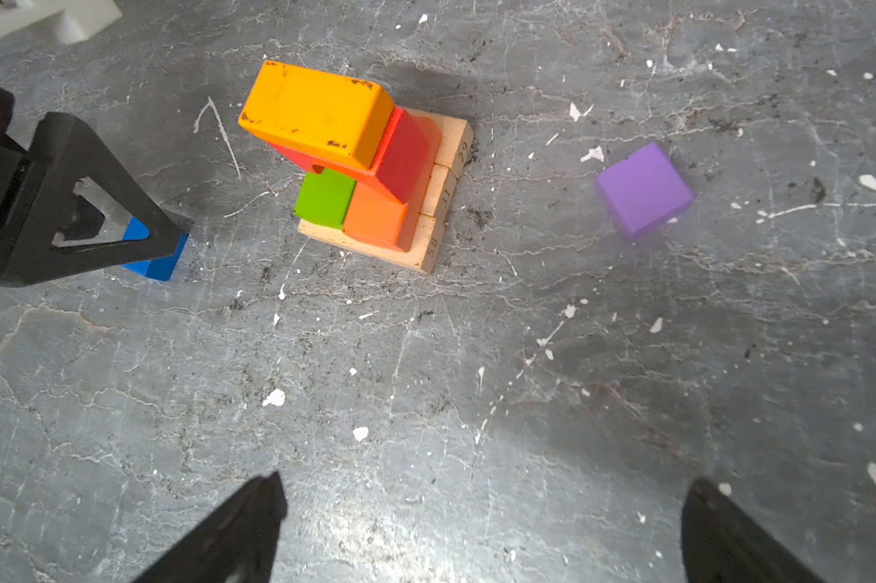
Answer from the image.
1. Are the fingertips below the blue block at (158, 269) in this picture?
Yes.
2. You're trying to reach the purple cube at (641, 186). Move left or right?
right
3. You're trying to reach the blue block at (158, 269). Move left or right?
left
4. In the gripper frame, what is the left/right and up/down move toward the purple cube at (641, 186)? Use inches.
The gripper should go 2.8 inches to the right and 1.1 inches up.
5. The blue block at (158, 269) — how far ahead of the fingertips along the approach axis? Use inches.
6.3 inches more.
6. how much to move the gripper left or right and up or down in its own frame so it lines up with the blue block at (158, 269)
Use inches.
The sideways and vertical offset from the gripper's axis to the blue block at (158, 269) is 7.3 inches to the left and 1.3 inches down.
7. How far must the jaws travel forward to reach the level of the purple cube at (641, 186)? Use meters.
Looks like 0.114 meters.
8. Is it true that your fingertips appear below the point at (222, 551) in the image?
No.
